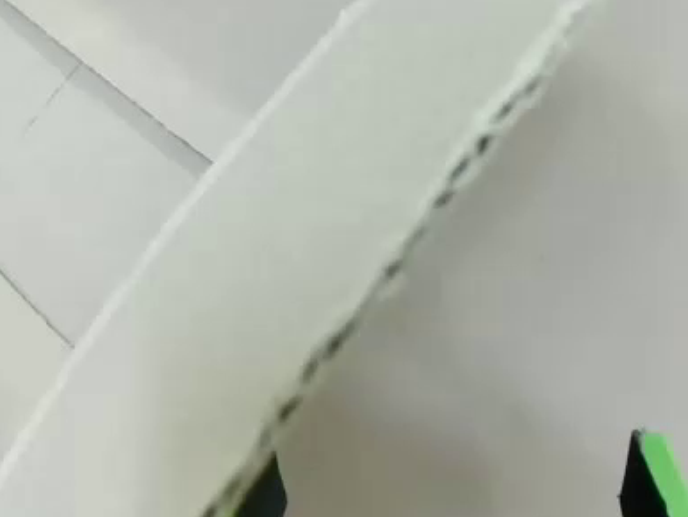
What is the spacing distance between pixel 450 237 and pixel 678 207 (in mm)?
110

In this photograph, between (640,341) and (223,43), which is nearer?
(640,341)

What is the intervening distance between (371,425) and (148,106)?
16.9 centimetres

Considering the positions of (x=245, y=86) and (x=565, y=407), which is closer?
(x=565, y=407)

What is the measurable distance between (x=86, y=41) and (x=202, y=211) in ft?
0.575

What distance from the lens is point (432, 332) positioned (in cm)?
25.6

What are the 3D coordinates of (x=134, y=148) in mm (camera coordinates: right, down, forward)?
(-93, -48, 270)

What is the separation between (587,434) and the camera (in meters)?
0.247

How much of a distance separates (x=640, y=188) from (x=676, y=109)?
0.048 metres

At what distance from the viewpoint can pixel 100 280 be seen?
26.0 cm

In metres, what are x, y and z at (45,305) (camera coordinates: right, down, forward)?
(-0.131, 0.020, 0.258)

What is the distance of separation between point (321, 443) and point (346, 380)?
27 millimetres

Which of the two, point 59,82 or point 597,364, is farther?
point 59,82

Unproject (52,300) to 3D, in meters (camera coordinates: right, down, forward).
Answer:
(-0.128, 0.018, 0.258)

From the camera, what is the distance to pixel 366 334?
0.256 metres

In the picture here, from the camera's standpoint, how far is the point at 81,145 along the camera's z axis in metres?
0.271

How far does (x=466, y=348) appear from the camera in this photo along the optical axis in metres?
0.254

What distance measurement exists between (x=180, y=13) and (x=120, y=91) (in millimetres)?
47

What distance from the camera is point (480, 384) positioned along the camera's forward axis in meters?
0.252

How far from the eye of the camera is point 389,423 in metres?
0.250

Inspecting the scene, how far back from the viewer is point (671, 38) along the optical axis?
280 millimetres
